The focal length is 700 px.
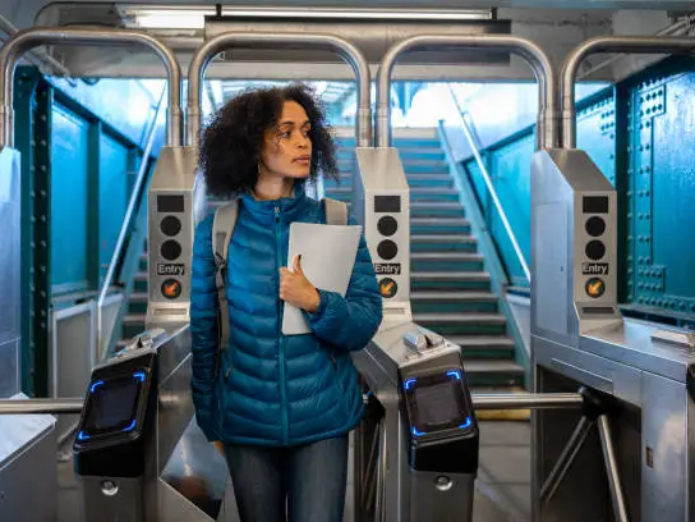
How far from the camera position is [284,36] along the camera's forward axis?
3030mm

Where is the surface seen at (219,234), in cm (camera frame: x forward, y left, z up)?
(148, 27, 6)

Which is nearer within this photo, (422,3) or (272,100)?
(272,100)

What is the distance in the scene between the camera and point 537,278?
3018 mm

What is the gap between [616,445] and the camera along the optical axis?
2.57 meters

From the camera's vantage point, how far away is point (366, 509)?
278 cm

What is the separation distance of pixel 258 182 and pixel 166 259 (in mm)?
1464

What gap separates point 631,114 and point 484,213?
2.44m

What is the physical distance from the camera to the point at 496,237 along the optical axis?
6.15 metres

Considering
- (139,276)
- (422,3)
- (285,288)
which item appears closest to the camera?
(285,288)

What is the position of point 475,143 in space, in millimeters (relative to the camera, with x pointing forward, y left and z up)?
(6533, -1198, 1090)

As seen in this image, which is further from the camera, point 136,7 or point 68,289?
point 68,289

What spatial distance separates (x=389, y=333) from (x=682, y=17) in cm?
222

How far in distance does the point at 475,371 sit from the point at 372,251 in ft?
8.09

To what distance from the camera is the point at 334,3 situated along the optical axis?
3699 mm

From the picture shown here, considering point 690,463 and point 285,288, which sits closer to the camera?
point 285,288

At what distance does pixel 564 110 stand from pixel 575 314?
89 centimetres

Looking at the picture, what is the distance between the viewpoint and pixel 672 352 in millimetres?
1992

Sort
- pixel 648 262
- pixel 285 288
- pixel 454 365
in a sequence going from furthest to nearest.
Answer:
pixel 648 262 > pixel 454 365 > pixel 285 288

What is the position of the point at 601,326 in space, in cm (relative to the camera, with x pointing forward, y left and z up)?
(259, -94, -24)

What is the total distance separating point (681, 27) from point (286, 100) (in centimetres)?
255

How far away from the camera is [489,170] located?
6.34 meters

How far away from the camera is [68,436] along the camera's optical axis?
4198mm
